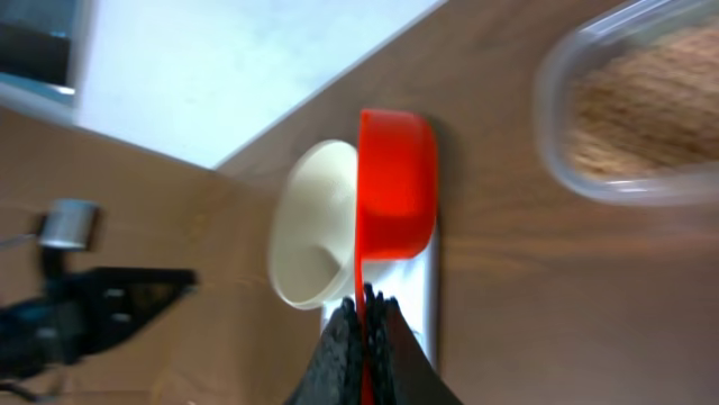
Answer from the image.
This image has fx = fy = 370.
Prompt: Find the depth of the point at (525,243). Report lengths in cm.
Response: about 29.6 cm

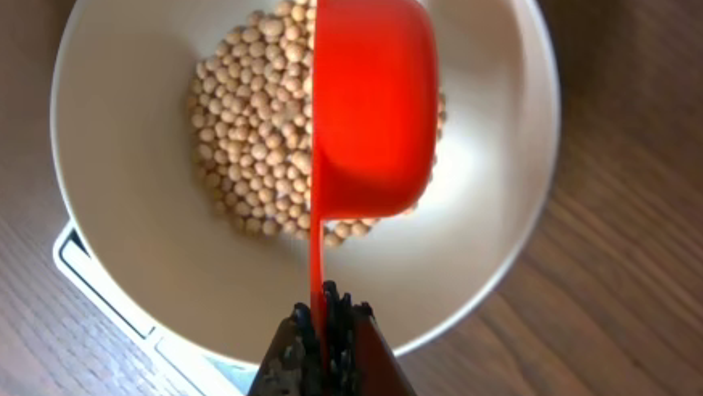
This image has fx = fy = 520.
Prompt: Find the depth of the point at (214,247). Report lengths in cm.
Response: about 21.9 cm

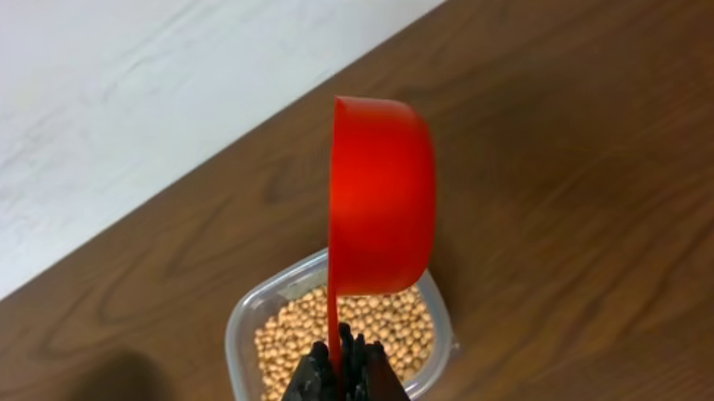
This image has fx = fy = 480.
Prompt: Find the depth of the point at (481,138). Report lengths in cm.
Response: about 42.3 cm

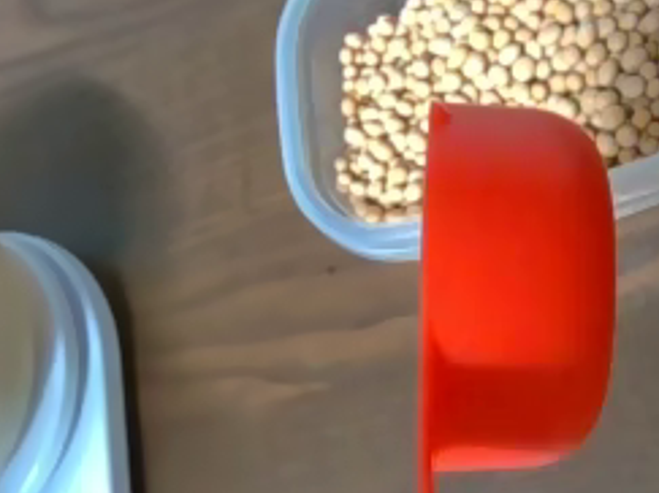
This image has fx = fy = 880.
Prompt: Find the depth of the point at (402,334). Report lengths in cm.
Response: about 34.1 cm

